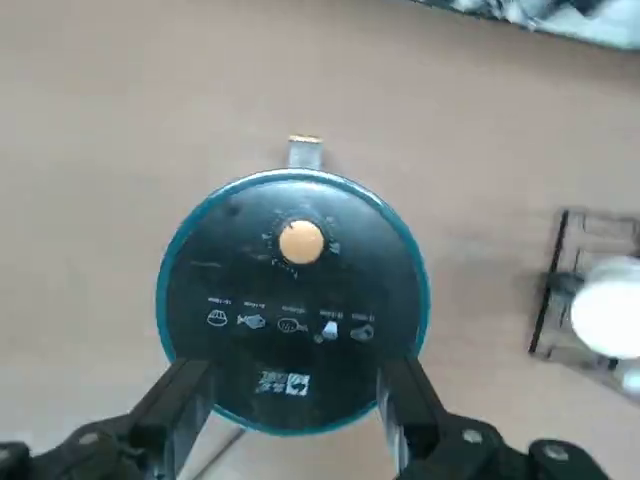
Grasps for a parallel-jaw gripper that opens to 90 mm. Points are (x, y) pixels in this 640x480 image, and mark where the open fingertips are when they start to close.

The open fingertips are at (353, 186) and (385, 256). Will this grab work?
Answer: No

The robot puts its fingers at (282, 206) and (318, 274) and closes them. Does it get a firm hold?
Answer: Yes

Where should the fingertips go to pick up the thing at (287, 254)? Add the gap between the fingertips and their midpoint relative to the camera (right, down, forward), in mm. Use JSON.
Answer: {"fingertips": [[265, 235], [336, 245]], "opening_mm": 52, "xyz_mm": [-16, -3, 285]}

